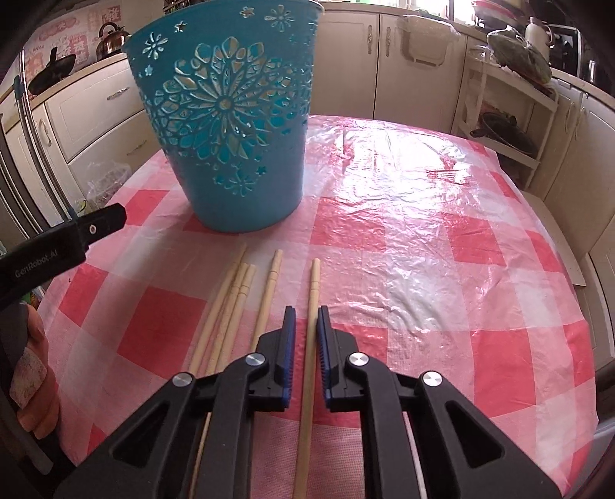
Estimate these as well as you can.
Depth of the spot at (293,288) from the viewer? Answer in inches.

about 5.7 inches

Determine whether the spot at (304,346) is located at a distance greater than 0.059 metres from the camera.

yes

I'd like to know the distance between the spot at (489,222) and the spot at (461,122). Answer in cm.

about 87.1 centimetres

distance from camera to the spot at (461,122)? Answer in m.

about 0.702 metres

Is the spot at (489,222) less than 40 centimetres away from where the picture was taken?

yes

